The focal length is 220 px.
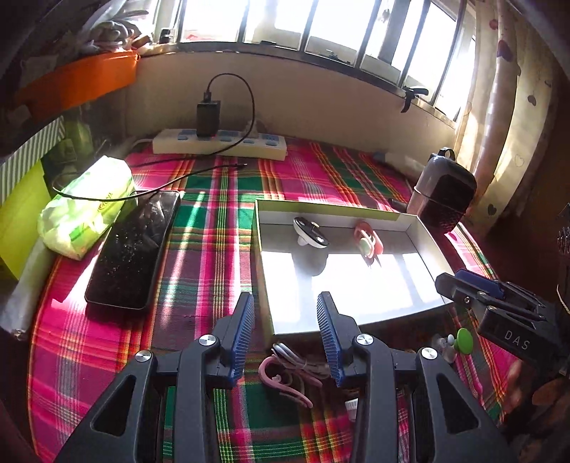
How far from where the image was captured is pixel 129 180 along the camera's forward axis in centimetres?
22.1

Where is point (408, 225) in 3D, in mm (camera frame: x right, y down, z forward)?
(193, -25, 304)

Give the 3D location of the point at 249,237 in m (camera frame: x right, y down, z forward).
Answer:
(-0.039, -0.005, 0.240)

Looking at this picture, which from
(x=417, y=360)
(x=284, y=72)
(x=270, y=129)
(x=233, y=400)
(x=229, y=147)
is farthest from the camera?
(x=270, y=129)

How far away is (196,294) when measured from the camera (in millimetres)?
181

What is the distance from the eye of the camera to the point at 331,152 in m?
0.488

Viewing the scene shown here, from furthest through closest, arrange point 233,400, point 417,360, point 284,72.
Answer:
1. point 284,72
2. point 233,400
3. point 417,360

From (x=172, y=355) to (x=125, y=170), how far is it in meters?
0.261

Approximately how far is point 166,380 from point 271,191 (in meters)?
0.280

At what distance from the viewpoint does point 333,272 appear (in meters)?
0.229

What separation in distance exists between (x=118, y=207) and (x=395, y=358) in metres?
0.293

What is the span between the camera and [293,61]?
1.187 feet

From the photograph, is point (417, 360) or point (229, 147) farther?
point (229, 147)

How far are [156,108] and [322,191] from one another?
16.70 inches

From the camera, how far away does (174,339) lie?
148 millimetres

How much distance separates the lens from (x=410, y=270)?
257mm

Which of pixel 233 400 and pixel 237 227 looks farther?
pixel 237 227

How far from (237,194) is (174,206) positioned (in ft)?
0.294

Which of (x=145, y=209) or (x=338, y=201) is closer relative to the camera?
(x=145, y=209)

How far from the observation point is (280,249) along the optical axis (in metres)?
0.234

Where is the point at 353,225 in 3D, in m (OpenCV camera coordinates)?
(0.092, -0.023, 0.282)

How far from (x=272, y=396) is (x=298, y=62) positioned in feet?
1.850

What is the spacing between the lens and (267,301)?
154 mm
